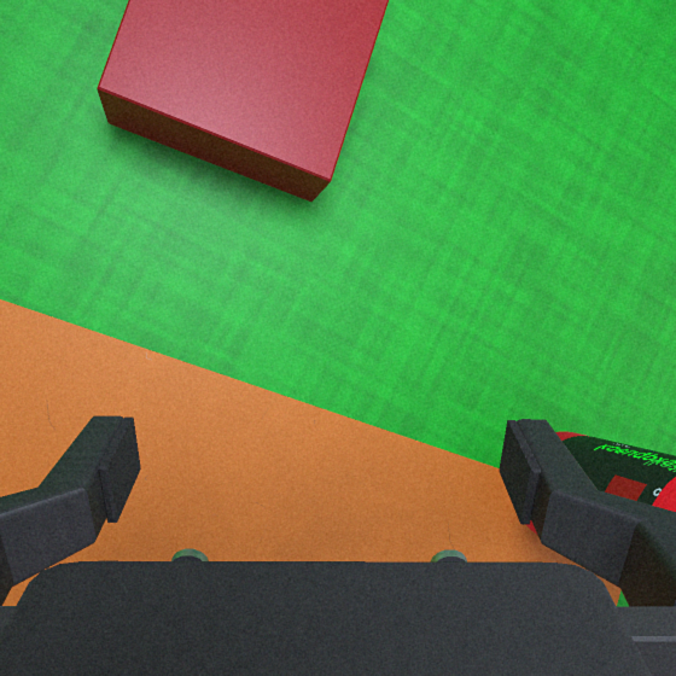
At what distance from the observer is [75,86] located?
0.839 ft

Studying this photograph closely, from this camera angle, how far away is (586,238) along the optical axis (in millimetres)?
317

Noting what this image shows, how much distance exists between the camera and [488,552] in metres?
0.300

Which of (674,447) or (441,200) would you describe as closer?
(441,200)

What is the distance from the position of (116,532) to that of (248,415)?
0.073 m

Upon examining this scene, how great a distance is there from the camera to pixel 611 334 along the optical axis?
12.61 inches

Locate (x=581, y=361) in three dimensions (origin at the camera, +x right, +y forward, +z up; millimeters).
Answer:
(126, 316, -12)

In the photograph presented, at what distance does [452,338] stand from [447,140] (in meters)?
0.097

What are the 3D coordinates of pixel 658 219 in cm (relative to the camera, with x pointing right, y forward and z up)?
(17.2, 32.8, 6.4)

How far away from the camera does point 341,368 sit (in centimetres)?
28.4

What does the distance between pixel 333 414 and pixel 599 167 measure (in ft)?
0.624

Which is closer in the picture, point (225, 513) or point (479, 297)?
point (225, 513)

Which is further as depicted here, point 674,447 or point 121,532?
point 674,447

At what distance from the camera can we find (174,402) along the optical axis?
264 millimetres

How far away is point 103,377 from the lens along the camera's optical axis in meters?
0.257

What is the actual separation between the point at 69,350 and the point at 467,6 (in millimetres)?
248

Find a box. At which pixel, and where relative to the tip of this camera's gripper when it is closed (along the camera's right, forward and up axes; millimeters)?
(244, 82), offset (-32, 101, 122)

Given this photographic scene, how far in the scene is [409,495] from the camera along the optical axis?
0.953ft
